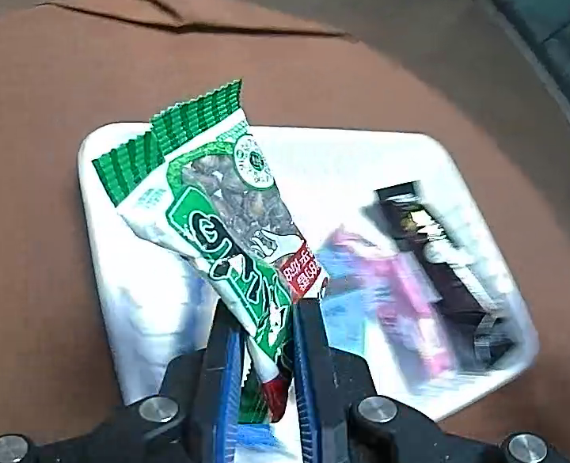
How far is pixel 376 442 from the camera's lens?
76 millimetres

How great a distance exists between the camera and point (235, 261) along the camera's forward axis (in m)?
0.11

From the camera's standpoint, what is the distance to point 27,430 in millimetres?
192

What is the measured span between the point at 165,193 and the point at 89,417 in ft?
0.54

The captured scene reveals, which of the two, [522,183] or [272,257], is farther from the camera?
[522,183]

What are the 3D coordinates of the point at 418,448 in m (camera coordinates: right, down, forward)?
(0.021, 0.035, 0.071)

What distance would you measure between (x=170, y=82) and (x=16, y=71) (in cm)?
11.4

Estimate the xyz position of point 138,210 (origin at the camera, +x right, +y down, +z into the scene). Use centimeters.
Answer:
(-2.8, -0.4, 8.9)

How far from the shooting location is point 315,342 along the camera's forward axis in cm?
10.3

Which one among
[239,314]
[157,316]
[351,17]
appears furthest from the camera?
[351,17]

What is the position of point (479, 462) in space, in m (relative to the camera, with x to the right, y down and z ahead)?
(0.033, 0.040, 0.072)

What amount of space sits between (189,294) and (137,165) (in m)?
0.17

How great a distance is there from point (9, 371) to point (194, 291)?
0.10 meters

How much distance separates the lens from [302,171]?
33.1 cm

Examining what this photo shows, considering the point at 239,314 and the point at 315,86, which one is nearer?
the point at 239,314

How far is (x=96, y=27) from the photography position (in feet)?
1.09

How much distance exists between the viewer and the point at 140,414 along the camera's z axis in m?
0.08

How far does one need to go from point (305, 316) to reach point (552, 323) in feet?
1.27

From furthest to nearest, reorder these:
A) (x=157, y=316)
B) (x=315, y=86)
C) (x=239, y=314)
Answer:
(x=315, y=86)
(x=157, y=316)
(x=239, y=314)

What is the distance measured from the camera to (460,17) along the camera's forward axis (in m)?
1.93

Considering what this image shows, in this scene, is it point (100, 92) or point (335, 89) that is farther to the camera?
point (335, 89)

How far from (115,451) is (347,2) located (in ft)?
5.42

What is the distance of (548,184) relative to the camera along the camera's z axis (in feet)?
5.11
